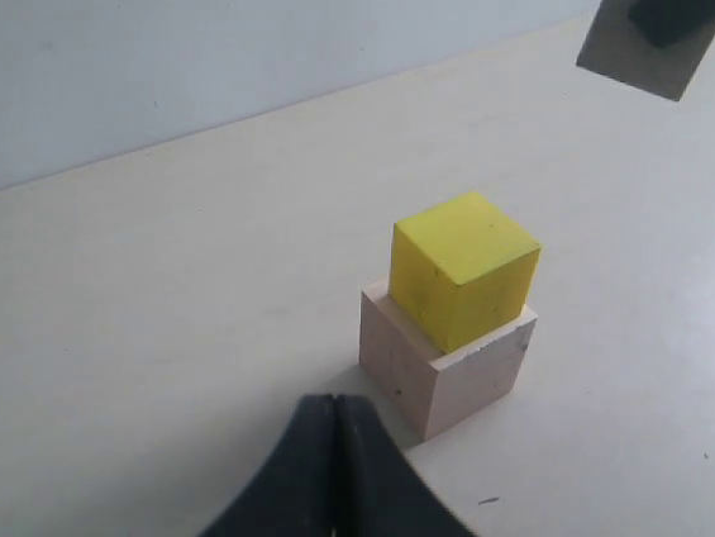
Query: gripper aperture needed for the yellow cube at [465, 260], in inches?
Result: 3.2 in or so.
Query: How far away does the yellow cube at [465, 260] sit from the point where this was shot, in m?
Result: About 0.334 m.
